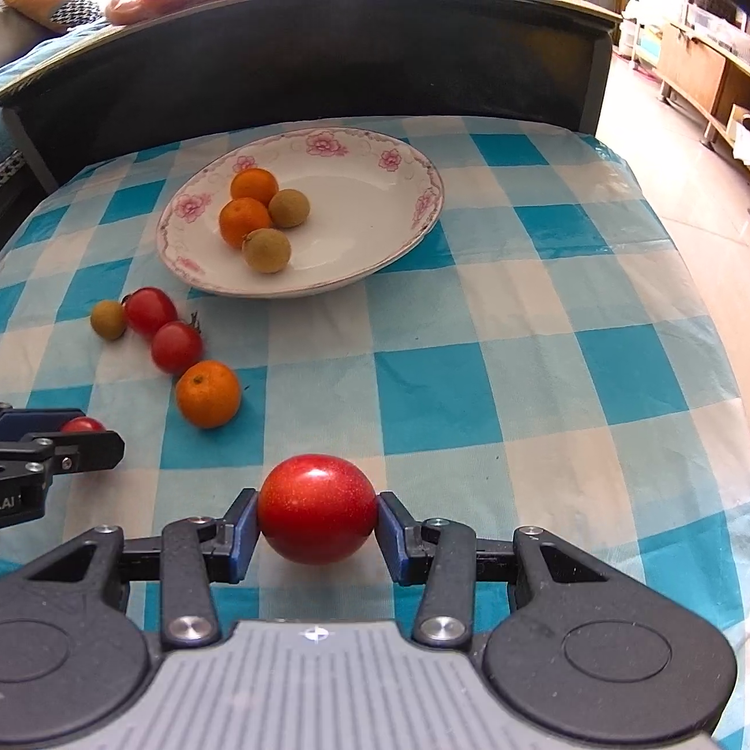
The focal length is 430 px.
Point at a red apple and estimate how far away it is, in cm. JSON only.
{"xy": [316, 506], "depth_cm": 12.0}
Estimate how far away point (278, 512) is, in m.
0.122
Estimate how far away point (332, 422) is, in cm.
20.3
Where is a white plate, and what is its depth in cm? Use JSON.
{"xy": [374, 191], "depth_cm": 26.9}
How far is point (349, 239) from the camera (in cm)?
25.3
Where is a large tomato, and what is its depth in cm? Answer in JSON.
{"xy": [149, 308], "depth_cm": 23.1}
